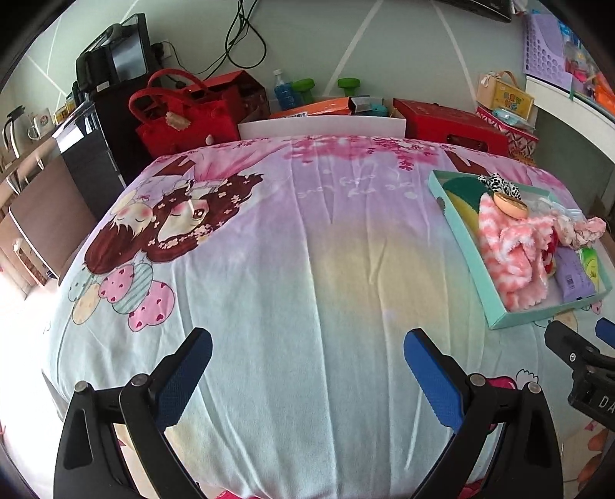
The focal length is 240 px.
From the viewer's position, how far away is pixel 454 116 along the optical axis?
498 mm

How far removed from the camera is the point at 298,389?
5.93 inches

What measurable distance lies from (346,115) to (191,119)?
0.38 meters

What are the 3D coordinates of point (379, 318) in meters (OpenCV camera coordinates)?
(0.060, 0.045, 0.182)

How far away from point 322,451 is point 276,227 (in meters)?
0.22

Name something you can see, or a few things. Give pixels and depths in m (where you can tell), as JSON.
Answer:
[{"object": "dark cabinet", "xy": [92, 161]}, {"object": "blue bottle", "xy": [282, 90], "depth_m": 0.614}, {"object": "tray", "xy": [469, 261], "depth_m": 0.201}, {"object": "orange box", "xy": [311, 107], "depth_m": 0.485}, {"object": "white board", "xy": [323, 126], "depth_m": 0.479}, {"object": "red felt bag", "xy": [184, 119], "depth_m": 0.447}]

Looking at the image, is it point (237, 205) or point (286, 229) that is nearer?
point (286, 229)

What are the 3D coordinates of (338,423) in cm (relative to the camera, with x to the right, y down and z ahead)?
(2.2, 10.7, 13.2)

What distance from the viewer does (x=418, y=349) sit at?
94mm

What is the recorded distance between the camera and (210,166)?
1.331ft

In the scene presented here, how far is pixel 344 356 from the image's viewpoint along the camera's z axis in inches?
6.47

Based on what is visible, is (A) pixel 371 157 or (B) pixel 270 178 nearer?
(B) pixel 270 178

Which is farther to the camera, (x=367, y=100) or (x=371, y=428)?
(x=367, y=100)

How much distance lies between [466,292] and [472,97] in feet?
2.87

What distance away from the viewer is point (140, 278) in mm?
233

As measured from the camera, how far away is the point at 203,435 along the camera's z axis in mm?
128

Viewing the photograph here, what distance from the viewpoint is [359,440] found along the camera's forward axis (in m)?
0.12

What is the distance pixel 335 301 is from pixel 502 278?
167mm
